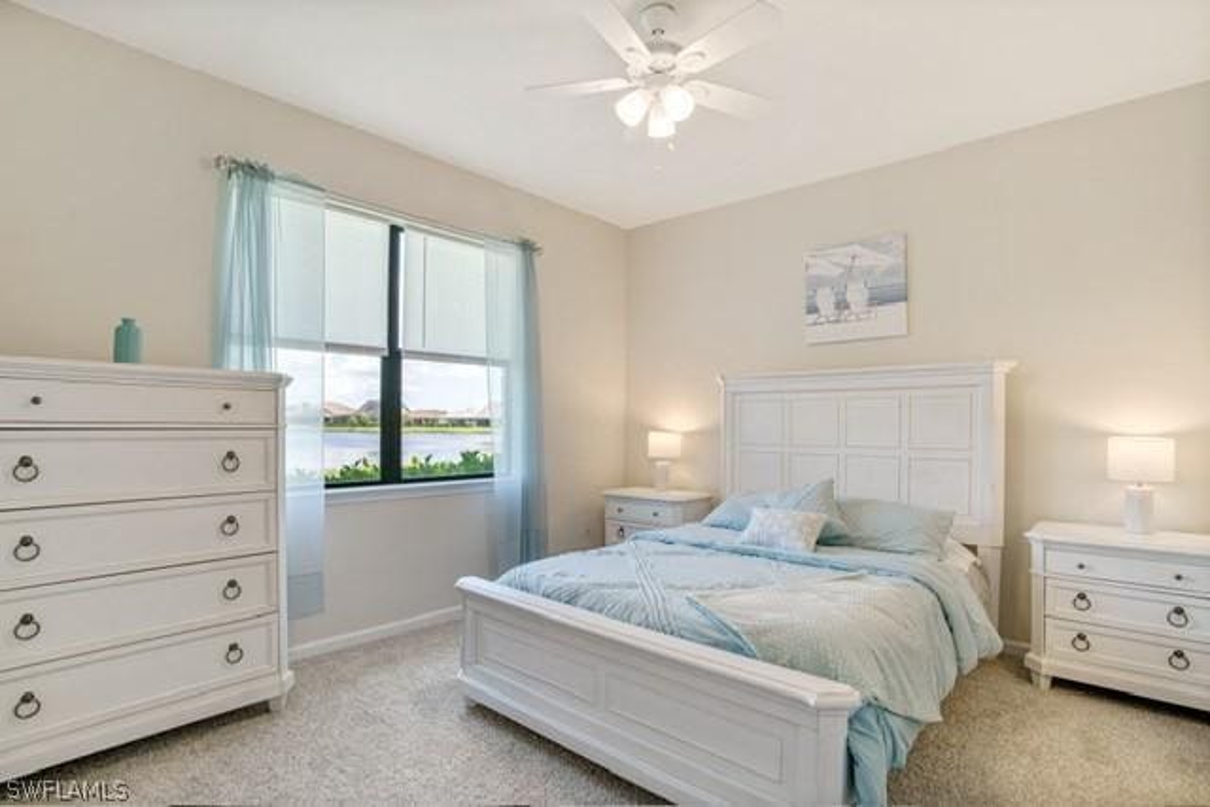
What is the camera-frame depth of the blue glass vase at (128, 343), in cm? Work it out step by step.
Edges: (128, 317), (126, 363)
Physical span across the view ≈ 17.1 cm
Apparent span = √((128 - 126)² + (363 - 317)²) = 46 px
Focal length ≈ 630 px
Distance from the camera = focal length × physical span / apparent span = 630 × 17.1 / 46 = 234.2 cm
